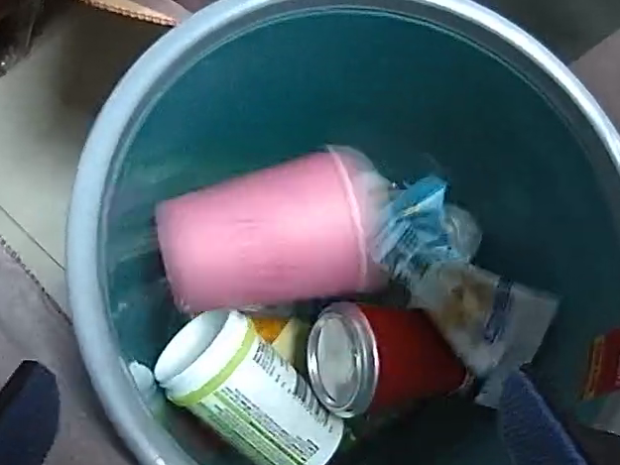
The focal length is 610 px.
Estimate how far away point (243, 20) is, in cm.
23.2
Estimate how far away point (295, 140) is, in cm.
30.9
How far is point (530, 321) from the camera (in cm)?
24.2
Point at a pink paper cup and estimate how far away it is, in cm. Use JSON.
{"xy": [259, 241], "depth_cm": 26.1}
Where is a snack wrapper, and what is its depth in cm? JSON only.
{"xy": [452, 281], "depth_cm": 26.2}
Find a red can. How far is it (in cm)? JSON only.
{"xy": [393, 360], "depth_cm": 25.8}
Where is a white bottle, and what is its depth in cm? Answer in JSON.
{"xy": [249, 395], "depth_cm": 26.3}
